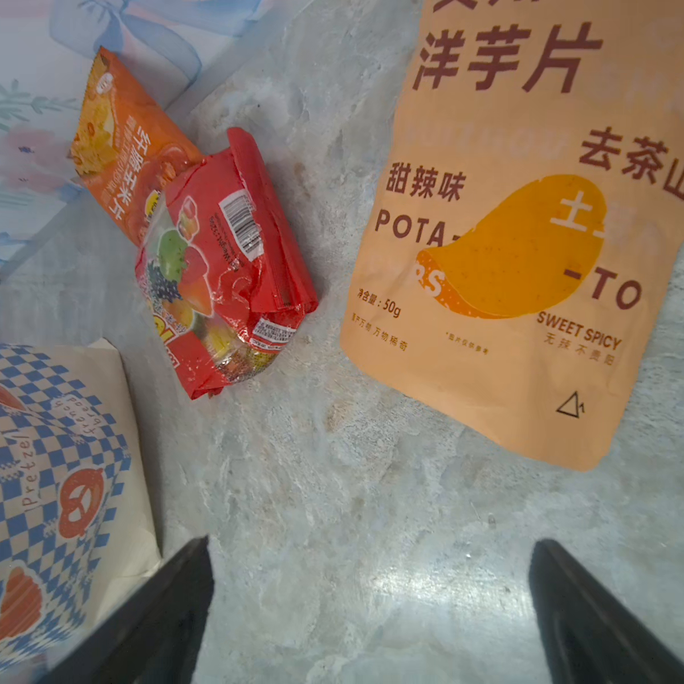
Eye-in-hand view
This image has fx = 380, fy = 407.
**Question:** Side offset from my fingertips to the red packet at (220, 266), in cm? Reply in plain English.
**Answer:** The left/right gap between the gripper fingers and the red packet at (220, 266) measures 11.4cm left.

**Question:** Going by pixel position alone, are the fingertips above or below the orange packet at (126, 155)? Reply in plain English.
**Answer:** The fingertips appear below the orange packet at (126, 155) in the picture.

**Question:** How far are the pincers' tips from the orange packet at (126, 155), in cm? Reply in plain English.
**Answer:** The straight-line distance between the gripper tips and the orange packet at (126, 155) is 39.6cm.

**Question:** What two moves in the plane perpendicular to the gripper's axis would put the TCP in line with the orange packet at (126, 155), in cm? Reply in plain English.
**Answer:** The in-plane displacement from the gripper axis to the orange packet at (126, 155) amounts to 22.9cm left and 7.4cm up.

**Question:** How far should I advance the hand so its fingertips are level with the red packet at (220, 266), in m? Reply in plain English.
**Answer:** For the fingertips to be even with the red packet at (220, 266), the arm must advance 0.204m.

